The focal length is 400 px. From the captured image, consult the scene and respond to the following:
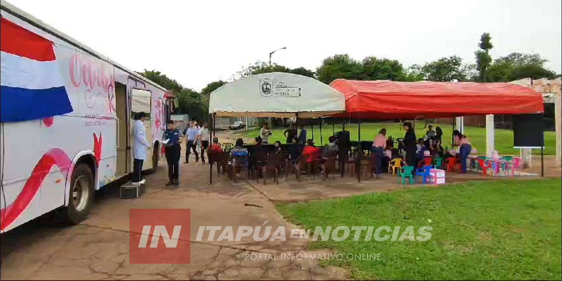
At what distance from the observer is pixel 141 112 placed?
9312 millimetres

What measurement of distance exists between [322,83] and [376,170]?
9.75 feet

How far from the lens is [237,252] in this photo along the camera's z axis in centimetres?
501

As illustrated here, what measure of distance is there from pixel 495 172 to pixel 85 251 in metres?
10.4

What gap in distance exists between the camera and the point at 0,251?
4.76 metres

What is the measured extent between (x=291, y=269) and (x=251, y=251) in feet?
2.60

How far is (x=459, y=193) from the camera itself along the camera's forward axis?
830 cm

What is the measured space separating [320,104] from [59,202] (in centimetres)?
680

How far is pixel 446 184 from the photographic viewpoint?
31.9 feet

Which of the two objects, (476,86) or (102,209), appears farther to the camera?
(476,86)

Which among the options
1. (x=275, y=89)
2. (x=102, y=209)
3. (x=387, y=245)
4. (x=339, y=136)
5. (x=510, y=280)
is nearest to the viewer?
(x=510, y=280)

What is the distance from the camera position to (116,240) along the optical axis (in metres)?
5.43

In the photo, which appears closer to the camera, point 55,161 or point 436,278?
point 436,278

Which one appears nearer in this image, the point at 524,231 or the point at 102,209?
the point at 524,231

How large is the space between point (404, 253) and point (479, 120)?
11.1 metres

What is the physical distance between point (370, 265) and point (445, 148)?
1094 centimetres

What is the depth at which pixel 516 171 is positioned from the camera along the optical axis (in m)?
11.6

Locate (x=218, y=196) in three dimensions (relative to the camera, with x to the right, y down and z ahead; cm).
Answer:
(-134, 122, 866)

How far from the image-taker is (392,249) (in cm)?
500

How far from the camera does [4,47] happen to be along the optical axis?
414 centimetres

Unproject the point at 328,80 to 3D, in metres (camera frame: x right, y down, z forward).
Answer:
(6.75, -8.59, 57.59)

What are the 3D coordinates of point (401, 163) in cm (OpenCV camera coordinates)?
(352, 69, 1179)

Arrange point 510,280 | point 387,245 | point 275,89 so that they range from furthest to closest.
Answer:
point 275,89 > point 387,245 > point 510,280
